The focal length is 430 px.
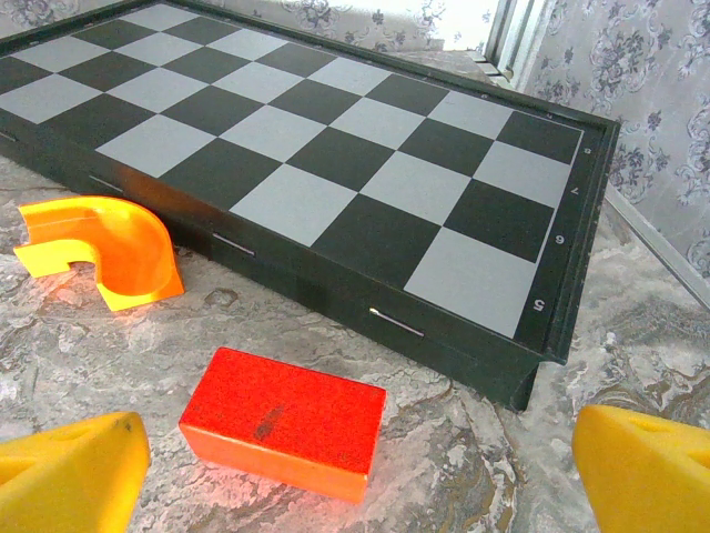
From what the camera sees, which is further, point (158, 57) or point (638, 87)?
point (638, 87)

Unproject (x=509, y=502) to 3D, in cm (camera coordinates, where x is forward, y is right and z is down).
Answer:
(14.9, 5.3, 8.2)

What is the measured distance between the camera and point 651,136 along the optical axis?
324 millimetres

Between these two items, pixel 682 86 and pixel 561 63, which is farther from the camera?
pixel 561 63

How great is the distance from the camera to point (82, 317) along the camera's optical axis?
18.6 centimetres

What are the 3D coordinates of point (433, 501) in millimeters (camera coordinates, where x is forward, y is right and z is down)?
(148, 26, 80)

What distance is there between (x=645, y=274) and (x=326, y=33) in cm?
34.8

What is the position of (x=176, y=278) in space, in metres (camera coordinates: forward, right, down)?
(0.191, -0.079, 0.005)

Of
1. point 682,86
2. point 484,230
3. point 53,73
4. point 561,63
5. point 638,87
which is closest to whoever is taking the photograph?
point 484,230

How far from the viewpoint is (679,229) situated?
30.9 centimetres

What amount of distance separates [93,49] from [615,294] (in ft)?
1.10

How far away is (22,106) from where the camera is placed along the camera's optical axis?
0.728ft

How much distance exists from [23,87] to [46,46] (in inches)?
2.12

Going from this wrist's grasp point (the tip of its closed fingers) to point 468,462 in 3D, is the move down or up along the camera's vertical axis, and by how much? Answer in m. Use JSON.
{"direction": "down", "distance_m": 0.036}

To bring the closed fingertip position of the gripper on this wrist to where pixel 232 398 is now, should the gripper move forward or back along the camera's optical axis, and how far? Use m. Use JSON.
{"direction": "forward", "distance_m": 0.044}

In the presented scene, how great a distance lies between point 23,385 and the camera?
164mm

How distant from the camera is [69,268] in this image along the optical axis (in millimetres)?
203

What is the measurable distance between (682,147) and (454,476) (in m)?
0.29

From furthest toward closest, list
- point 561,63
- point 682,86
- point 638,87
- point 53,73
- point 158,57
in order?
point 561,63, point 638,87, point 682,86, point 158,57, point 53,73

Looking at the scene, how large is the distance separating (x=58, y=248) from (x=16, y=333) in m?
0.04

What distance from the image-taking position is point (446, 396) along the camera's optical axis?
0.568ft

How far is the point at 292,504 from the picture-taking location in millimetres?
144

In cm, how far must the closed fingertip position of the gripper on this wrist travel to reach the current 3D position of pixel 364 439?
4.1

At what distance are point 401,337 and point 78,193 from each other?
19.6 centimetres

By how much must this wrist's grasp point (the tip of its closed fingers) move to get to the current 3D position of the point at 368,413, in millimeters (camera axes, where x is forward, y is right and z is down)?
(43, 3, 11)

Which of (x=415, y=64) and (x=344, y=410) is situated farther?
(x=415, y=64)

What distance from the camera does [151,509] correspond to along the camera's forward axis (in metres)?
0.14
